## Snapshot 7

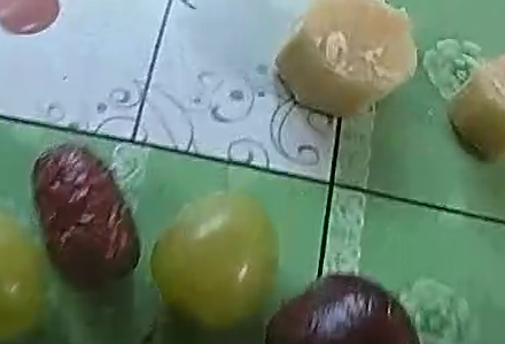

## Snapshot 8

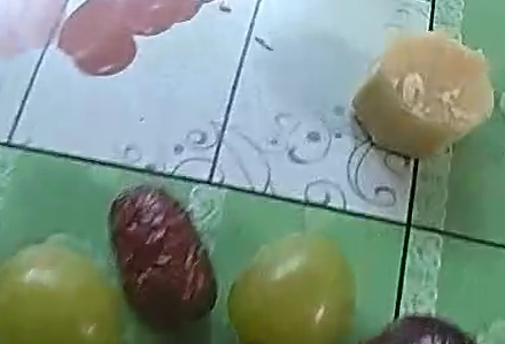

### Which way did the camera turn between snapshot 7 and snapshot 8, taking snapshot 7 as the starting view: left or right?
left

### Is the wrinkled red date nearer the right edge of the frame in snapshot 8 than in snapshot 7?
yes

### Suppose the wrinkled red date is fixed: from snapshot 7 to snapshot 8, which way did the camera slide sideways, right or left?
left

